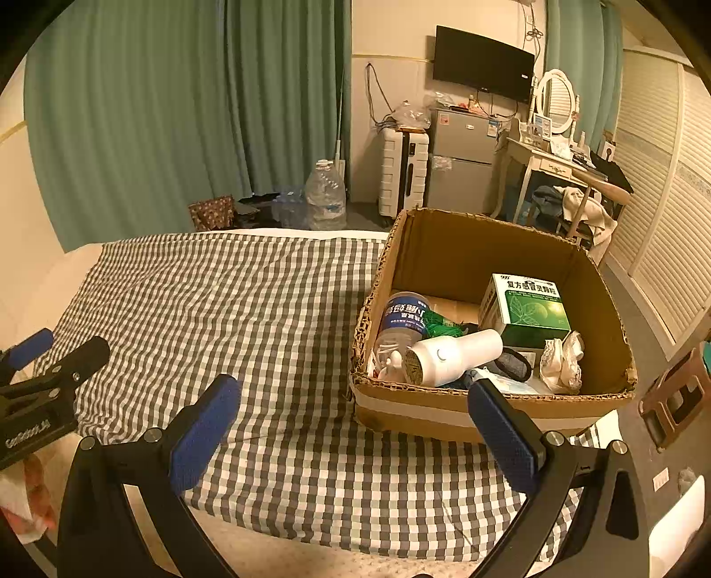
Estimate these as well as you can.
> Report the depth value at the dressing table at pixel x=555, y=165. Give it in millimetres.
1222
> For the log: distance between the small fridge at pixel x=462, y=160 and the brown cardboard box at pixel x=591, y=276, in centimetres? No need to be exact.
144
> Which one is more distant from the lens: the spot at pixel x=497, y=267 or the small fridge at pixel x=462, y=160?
small fridge at pixel x=462, y=160
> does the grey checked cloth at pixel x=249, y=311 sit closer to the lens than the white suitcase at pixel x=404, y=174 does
Yep
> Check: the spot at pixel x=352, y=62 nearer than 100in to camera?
Yep
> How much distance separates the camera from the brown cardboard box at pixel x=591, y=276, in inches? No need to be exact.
10
